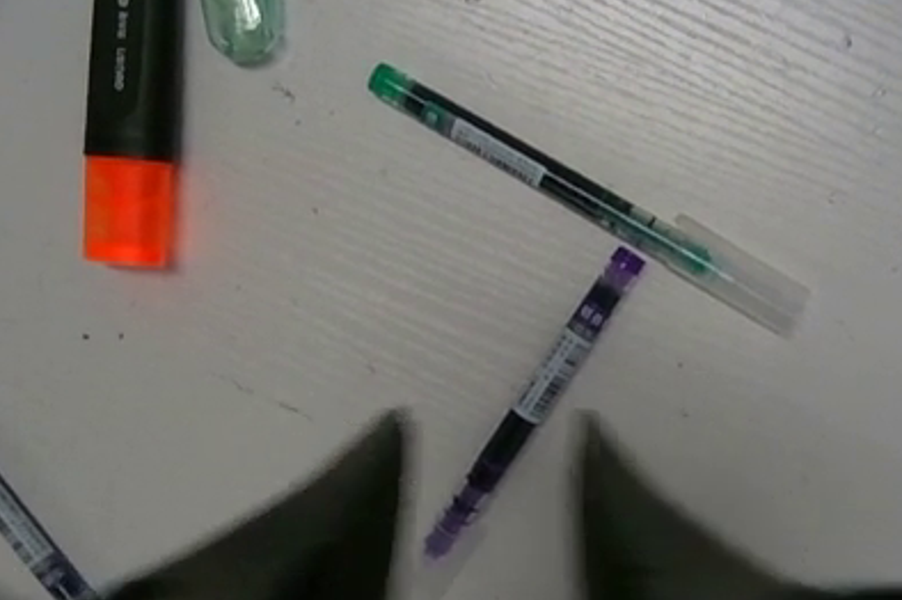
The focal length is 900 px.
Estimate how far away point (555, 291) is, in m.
0.270
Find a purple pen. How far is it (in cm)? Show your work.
Position in the image: (555, 374)
Edge pixels: (430, 560), (633, 255)
Span in pixels = √((633 − 430)² + (560 − 255)²) = 366 px
Actual span ≈ 11.5 cm
Distance from the camera = focal length × actual span / span in pixels = 900 × 11.5 / 366 = 28.3 cm
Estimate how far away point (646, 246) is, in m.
0.260
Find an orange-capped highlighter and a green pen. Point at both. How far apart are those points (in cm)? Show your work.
Orange-capped highlighter: at (131, 122), depth ≈ 26.6 cm
Green pen: at (701, 257), depth ≈ 25.9 cm
Gap across the image ≈ 17.3 cm
Depth gap = 26.6 − 25.9 = 0.7 cm
Distance = √(gap across the image² + depth gap²) = √(17.3² + 0.7²) = 17.3 cm
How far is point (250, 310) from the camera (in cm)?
28.4
